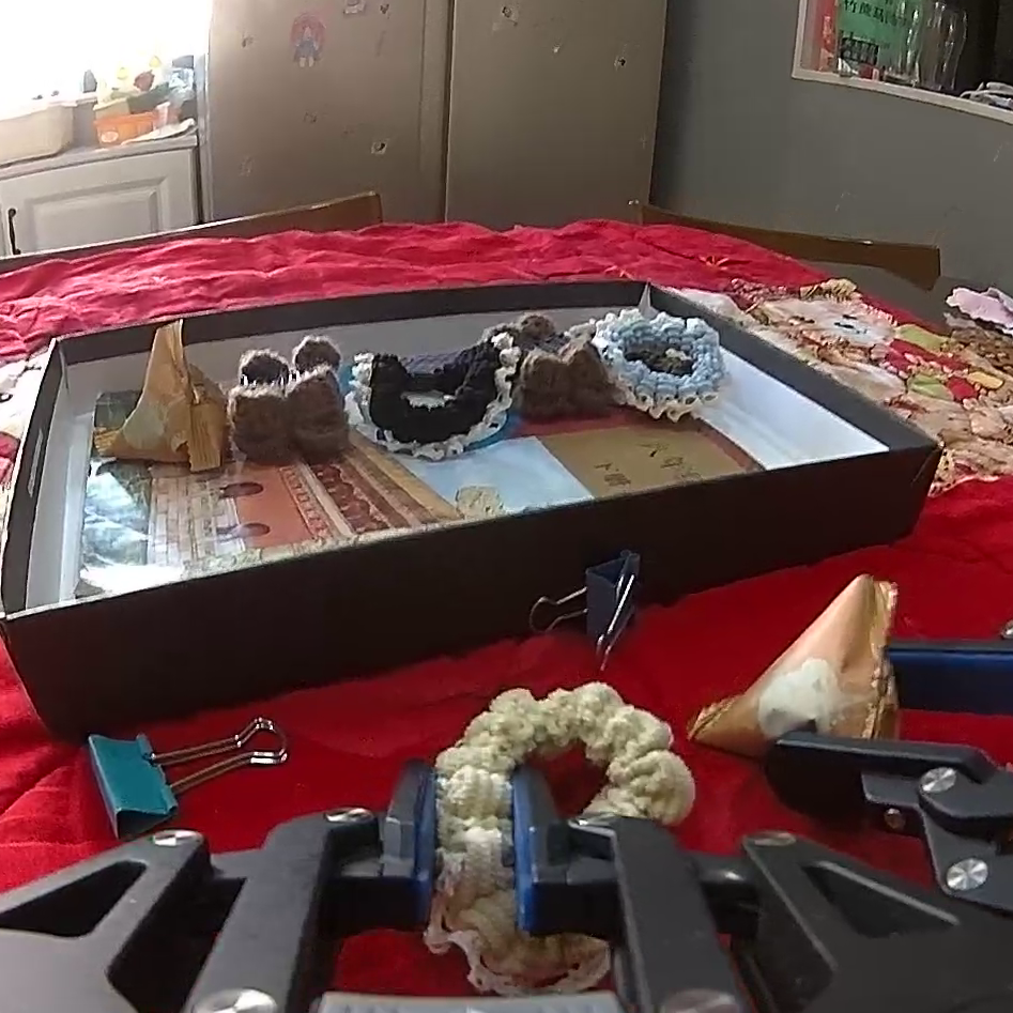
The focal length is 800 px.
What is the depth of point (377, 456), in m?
0.304
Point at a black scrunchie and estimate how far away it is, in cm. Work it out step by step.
Position in the image: (465, 380)
Edge pixels: (368, 403), (497, 389)
Span in pixels = sqrt((497 - 368)^2 + (403 - 389)^2) = 130 px
Actual span ≈ 5.1 cm
Depth = focal length * actual span / span in pixels = 800 * 5.1 / 130 = 31.4 cm
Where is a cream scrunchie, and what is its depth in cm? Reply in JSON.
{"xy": [649, 785], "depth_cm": 15.0}
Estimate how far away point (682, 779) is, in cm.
15.1
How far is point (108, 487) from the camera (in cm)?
27.4
